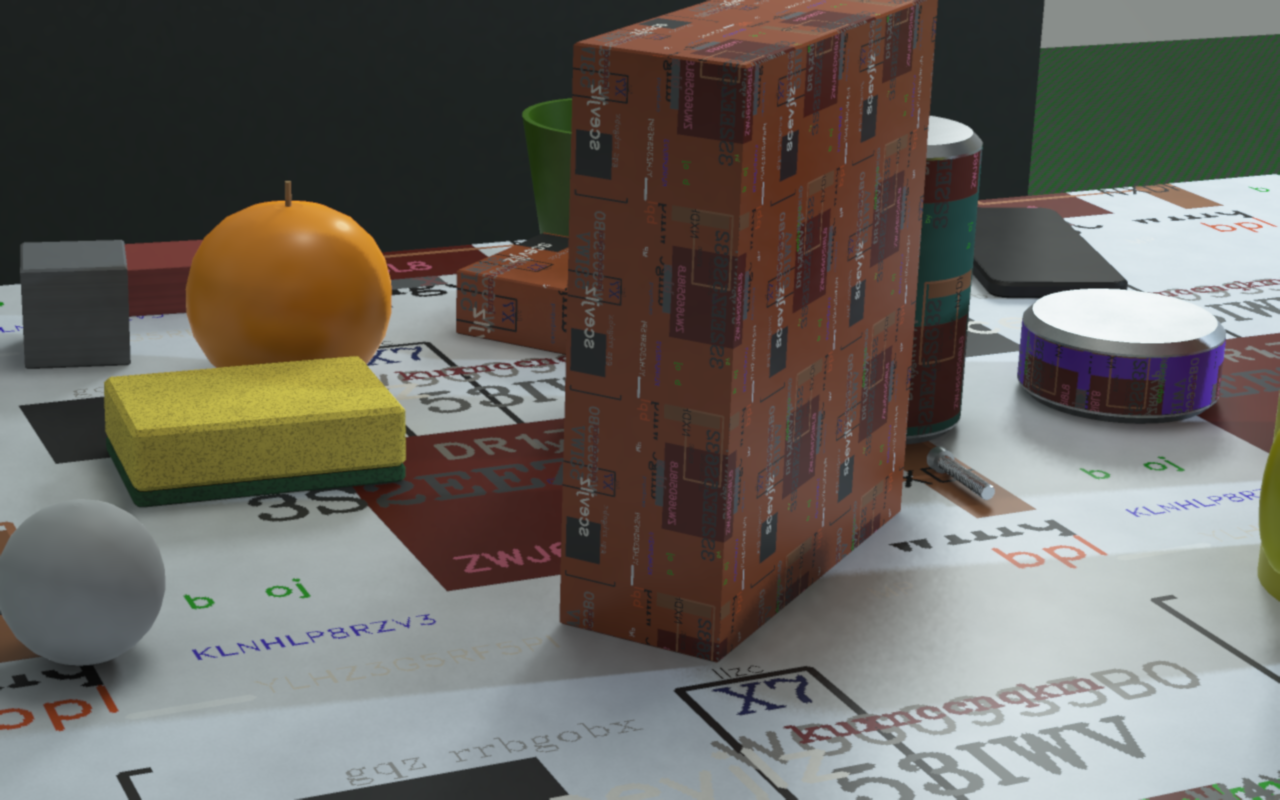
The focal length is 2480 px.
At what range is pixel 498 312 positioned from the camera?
1092 millimetres

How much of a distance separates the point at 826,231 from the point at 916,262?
9.0 centimetres

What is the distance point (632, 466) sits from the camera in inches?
30.81

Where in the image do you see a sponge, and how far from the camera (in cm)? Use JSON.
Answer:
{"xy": [252, 430], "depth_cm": 90.2}

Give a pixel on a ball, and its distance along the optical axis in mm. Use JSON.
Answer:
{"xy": [81, 582], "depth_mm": 744}

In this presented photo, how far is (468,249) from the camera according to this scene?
1237 millimetres

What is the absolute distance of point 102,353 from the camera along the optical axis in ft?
3.424

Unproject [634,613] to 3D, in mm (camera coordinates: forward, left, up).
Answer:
(798, 2, -69)

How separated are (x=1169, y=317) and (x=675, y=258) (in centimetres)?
36.0

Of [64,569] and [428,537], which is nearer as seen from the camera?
[64,569]

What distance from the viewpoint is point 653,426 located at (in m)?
0.775

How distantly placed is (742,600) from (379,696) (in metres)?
0.122

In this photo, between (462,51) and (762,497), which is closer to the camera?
(762,497)

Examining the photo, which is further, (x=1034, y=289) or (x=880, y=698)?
(x=1034, y=289)

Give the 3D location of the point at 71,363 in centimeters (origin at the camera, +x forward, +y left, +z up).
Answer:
(104.2, 23.9, 1.5)

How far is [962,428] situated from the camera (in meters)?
1.009

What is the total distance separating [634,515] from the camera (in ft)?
2.583

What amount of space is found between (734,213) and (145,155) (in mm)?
773

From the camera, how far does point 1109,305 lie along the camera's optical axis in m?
1.059
